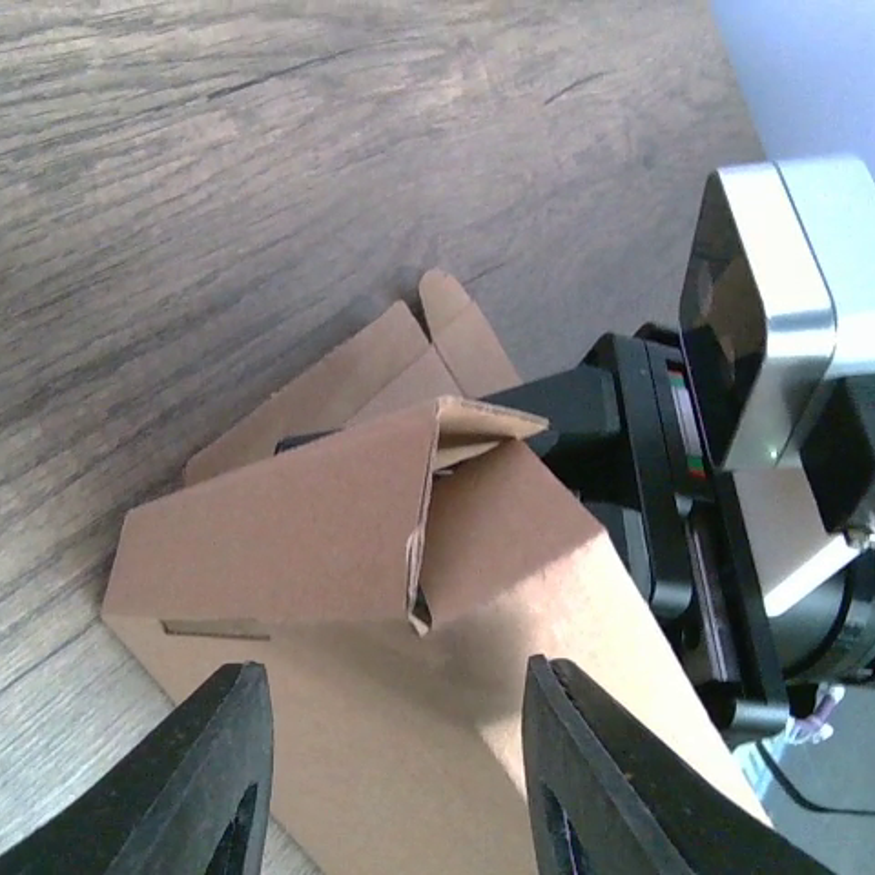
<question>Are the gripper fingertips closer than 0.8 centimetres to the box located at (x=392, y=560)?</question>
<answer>no</answer>
